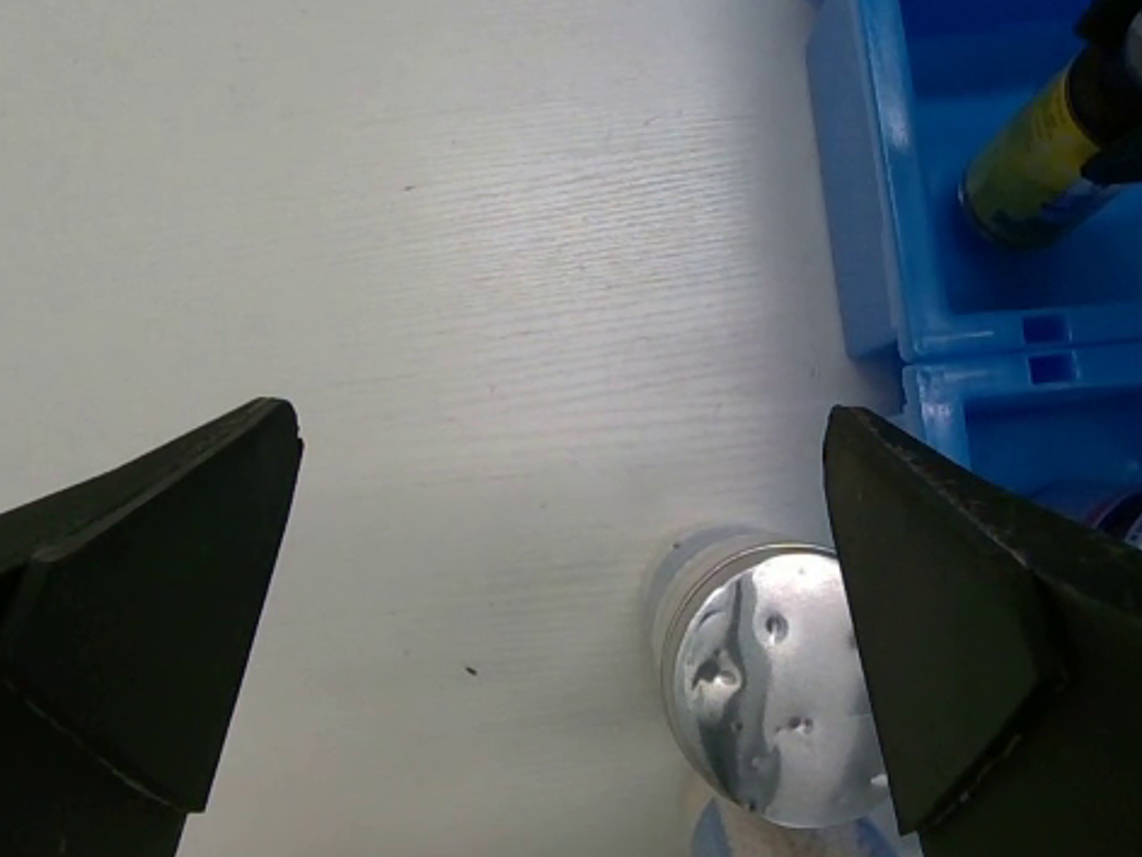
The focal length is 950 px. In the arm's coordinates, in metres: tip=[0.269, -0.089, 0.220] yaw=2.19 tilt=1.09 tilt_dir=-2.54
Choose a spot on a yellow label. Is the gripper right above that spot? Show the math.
Yellow label: pixel (1029, 194)
Going straight down, the gripper lands at: (568, 478)
Offset right in the picture: about 0.151 m
Offset up in the picture: about 0.089 m
Picture right, in the arm's axes = (cos(yaw), sin(yaw)) = (cos(2.19), sin(2.19)) = (-0.580, 0.814)
Picture up, in the arm's axes = (-sin(yaw), cos(yaw)) = (-0.814, -0.580)
Move = offset right * picture right + offset up * picture up = 0.151 * (-0.580, 0.814) + 0.089 * (-0.814, -0.580) = (-0.160, 0.071) m
Goal = tip + move = (0.269, -0.089) + (-0.160, 0.071) = (0.109, -0.018) m
Length of the move = sqrt((-0.160)^2 + 0.071^2) = 0.175 m
Lined up (within 0.02 m)? 0.175 >= 0.02, so no
